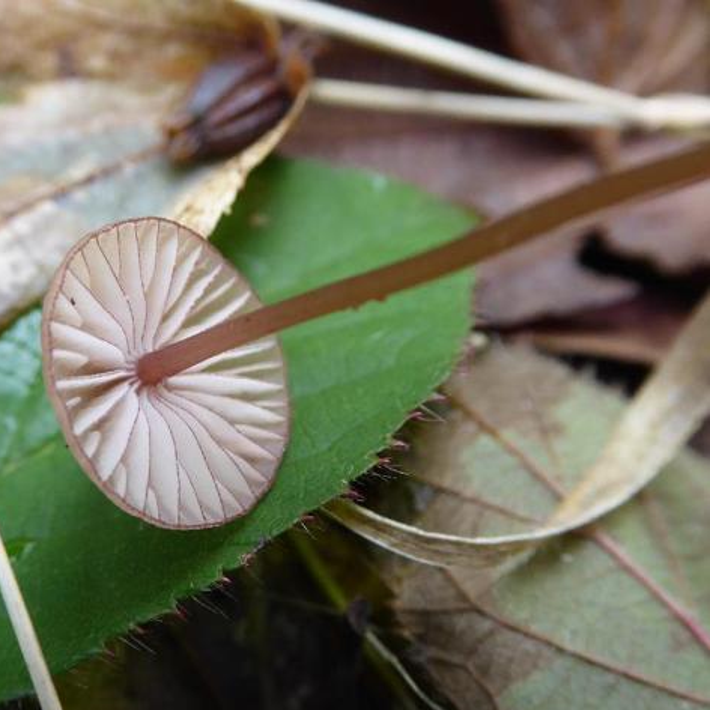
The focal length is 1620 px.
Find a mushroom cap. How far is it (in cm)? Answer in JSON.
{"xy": [178, 415], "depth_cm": 7.8}
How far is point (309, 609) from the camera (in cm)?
8.8
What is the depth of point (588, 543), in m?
0.083
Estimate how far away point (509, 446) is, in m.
0.087
